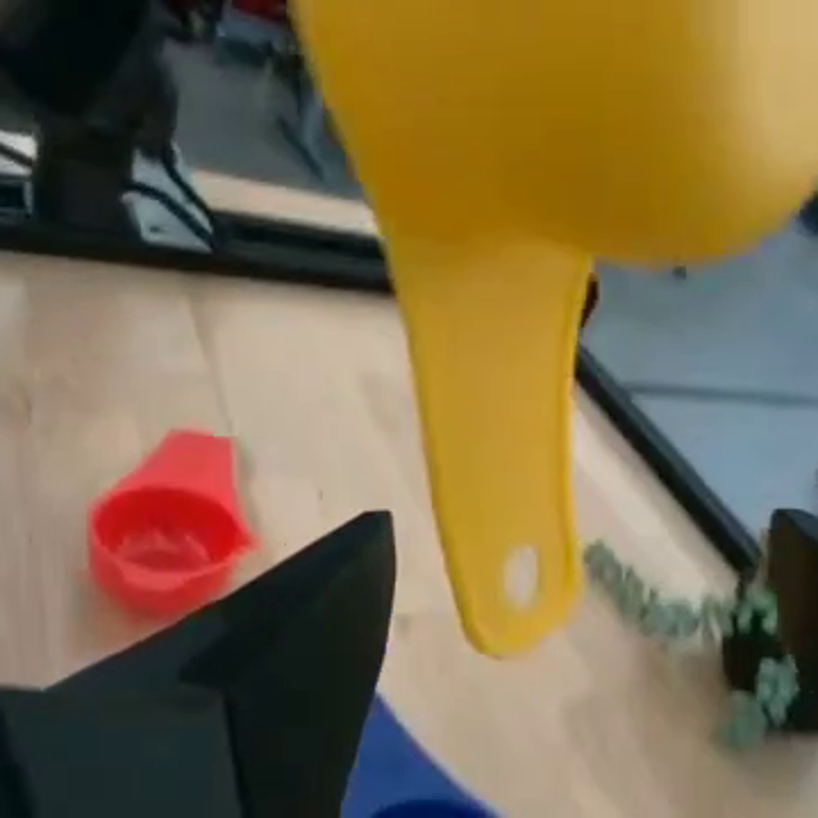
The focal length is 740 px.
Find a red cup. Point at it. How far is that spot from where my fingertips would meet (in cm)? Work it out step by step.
Where the fingertips would meet: pixel (579, 537), depth ≈ 10.9 cm
Red cup: pixel (169, 526), depth ≈ 31.0 cm
Ahead = object depth − fingertip depth = 31.0 − 10.9 = 20.1 cm
Right of the fingertips ≈ -15.4 cm
Down from the fingertips ≈ 3.0 cm
Distance = √(ahead² + right² + down²) = √(20.1² + (-15.4)² + 3.0²) = 25.5 cm
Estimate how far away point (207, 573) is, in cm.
28.8
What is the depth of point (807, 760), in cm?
37.8
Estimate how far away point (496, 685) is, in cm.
33.9
